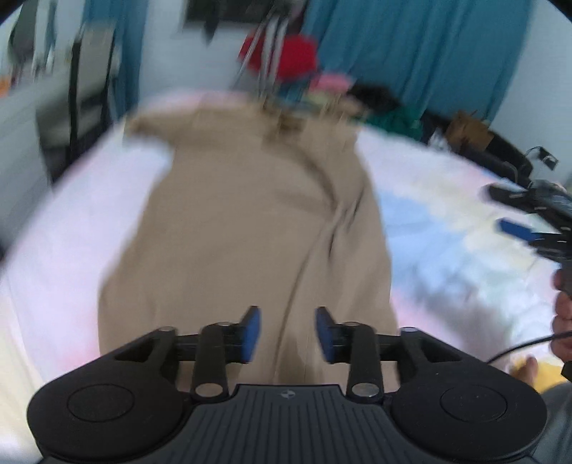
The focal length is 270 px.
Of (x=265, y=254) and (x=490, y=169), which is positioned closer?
(x=265, y=254)

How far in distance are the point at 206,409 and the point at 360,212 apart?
363 mm

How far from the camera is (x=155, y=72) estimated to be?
1.41 metres

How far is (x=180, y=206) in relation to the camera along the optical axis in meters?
0.32

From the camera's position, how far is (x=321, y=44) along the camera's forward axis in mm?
1298

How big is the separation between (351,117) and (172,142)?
1.13 m

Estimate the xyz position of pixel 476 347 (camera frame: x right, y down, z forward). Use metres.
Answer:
(0.266, 0.144, 0.289)

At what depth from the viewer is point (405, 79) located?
1.50m

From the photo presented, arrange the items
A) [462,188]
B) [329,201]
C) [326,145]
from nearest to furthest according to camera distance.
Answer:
[329,201]
[326,145]
[462,188]

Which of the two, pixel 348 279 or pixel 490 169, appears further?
pixel 490 169

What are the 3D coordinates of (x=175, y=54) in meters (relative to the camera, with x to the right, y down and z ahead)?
(-0.752, -1.291, 1.342)

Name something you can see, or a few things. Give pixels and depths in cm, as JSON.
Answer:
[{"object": "tan trousers", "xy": [250, 228], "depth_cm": 32.1}, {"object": "pastel bedsheet", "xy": [447, 228], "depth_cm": 45.8}]

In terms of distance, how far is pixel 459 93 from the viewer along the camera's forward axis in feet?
4.93

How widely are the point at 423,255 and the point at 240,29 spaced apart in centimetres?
174.3

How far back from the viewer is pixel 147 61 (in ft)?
4.38

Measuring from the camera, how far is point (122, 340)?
0.632ft

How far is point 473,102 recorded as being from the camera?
60.87 inches

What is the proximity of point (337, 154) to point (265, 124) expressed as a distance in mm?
166
